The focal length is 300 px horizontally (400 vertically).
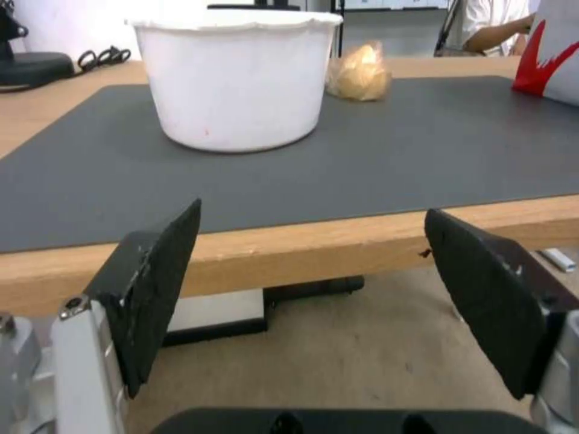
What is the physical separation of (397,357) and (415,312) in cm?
22.1

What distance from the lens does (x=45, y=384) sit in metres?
0.072

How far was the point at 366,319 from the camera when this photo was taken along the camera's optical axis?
46.97 inches

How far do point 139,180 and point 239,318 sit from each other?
0.929 meters

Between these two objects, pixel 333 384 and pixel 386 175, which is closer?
pixel 386 175

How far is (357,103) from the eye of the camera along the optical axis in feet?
1.475

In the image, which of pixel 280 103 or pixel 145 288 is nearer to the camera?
pixel 145 288

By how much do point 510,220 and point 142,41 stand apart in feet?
1.119

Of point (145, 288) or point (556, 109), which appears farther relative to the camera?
point (556, 109)

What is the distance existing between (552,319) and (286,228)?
0.548 feet

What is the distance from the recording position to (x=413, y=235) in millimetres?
224

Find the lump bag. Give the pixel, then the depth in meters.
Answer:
(359, 74), 0.443 meters

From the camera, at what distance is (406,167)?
11.57 inches

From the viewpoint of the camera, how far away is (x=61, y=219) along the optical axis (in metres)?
0.219

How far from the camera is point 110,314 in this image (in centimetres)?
7.7

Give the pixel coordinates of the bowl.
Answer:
(235, 79)

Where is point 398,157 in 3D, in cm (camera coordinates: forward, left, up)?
(31.0, -11.6, 4.8)

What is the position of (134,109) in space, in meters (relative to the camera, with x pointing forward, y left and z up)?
(0.414, 0.220, 0.116)

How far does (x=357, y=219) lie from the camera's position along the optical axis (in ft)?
0.765
